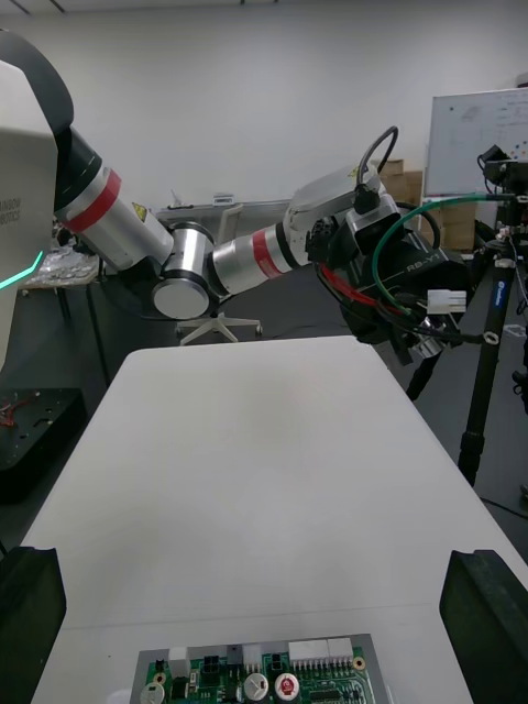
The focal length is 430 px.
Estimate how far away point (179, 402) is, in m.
1.031
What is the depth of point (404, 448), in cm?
82.2
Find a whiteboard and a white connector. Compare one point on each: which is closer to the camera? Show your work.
Whiteboard: pixel (457, 130), depth ≈ 396.2 cm
White connector: pixel (437, 301), depth ≈ 37.6 cm
Compare the depths: 37.6 < 396.2
Closer to the camera: white connector
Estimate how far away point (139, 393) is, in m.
1.084
